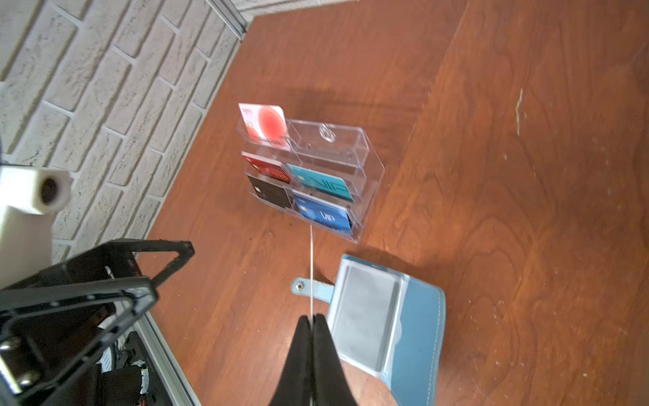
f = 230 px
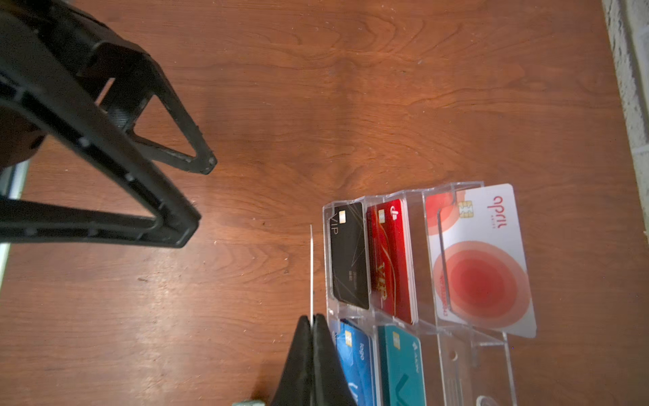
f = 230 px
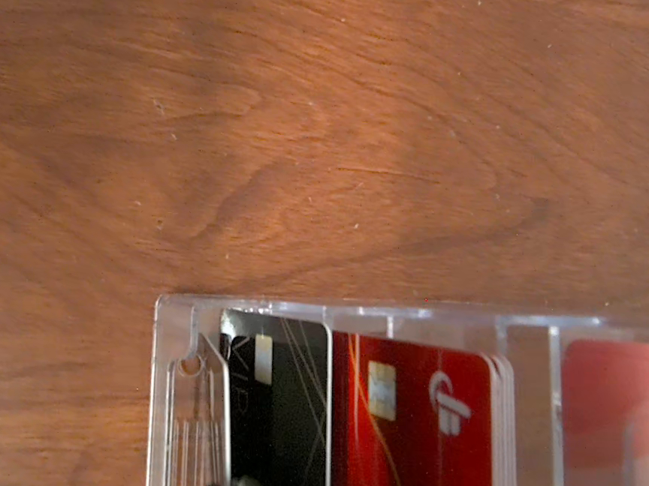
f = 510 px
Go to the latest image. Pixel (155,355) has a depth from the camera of 0.145 metres.
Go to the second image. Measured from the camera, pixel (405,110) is 0.278 metres away.
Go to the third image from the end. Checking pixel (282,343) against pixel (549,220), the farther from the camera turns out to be pixel (282,343).
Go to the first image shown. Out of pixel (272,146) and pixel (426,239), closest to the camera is pixel (426,239).
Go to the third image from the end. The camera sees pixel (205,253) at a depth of 0.450 metres.
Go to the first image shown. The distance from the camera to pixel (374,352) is 0.234 metres.
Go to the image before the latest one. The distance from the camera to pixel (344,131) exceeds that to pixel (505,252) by 0.120 metres.
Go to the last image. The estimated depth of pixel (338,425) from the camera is 0.122 metres.
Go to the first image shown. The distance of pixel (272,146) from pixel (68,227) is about 0.552 metres.
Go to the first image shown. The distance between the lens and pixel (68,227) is 0.521 metres.
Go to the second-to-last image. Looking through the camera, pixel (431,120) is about 0.279 metres away.
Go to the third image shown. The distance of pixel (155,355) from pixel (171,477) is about 0.033 metres.
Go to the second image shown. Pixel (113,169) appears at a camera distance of 0.078 metres.
